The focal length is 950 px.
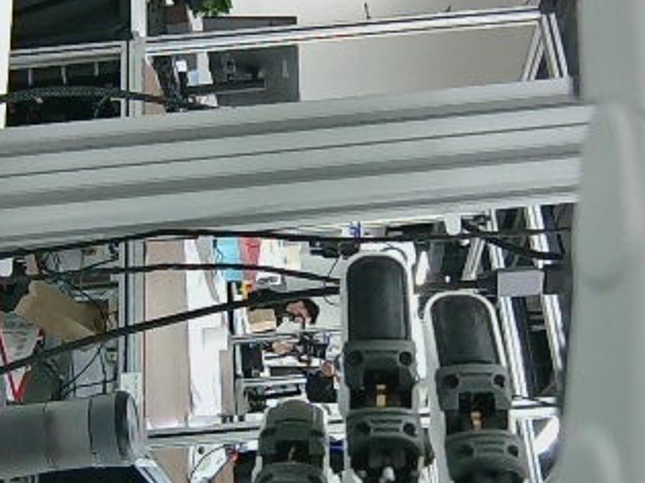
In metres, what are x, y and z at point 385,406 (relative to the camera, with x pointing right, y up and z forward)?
(0.014, -0.038, 0.215)

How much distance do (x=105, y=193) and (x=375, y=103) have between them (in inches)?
5.82

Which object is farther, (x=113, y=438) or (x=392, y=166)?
(x=113, y=438)

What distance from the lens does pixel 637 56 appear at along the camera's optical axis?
0.247 ft

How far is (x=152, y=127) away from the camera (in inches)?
19.67

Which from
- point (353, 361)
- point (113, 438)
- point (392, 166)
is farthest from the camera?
point (113, 438)

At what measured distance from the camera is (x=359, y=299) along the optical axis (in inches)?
9.11

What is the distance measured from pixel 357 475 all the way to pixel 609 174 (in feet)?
0.50

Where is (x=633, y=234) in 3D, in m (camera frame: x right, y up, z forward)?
(0.023, 0.000, 0.073)

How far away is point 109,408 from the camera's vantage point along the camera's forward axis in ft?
3.14

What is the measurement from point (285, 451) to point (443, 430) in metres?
0.04

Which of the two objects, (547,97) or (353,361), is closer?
(353,361)

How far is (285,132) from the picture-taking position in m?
0.50

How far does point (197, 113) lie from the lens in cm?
50.3

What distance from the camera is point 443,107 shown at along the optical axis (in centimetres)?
50.1

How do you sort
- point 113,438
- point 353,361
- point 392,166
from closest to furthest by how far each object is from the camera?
point 353,361 < point 392,166 < point 113,438

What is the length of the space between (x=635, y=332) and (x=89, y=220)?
437 mm

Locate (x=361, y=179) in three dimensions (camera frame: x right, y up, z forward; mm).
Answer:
(20, 32, 489)

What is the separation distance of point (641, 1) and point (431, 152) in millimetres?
416

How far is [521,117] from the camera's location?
496 millimetres

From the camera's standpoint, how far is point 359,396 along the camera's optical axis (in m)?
0.22

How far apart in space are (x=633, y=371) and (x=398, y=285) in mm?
164
